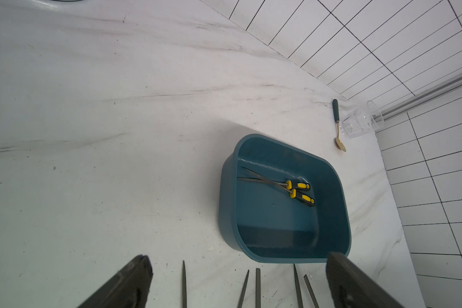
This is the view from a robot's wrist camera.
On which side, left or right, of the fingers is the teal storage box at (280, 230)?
right

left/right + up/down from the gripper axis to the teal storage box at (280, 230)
8.6 centimetres to the right, 17.2 centimetres down

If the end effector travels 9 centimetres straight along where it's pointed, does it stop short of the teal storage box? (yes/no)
yes

